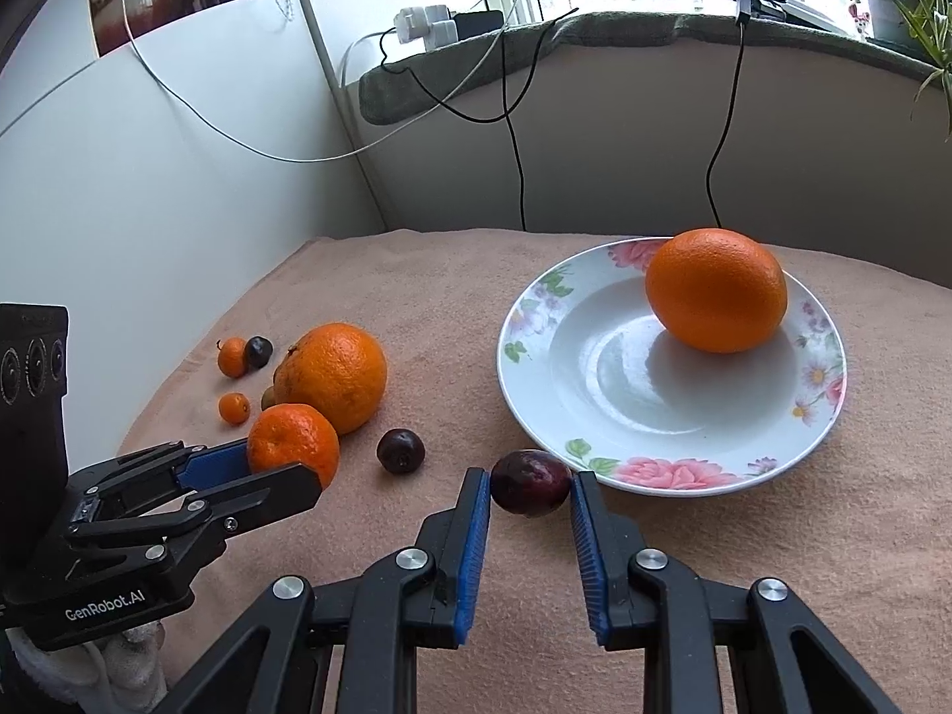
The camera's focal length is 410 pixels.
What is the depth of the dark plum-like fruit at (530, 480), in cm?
12.2
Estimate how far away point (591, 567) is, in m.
0.080
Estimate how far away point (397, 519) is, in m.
0.179
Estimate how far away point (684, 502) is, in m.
0.158
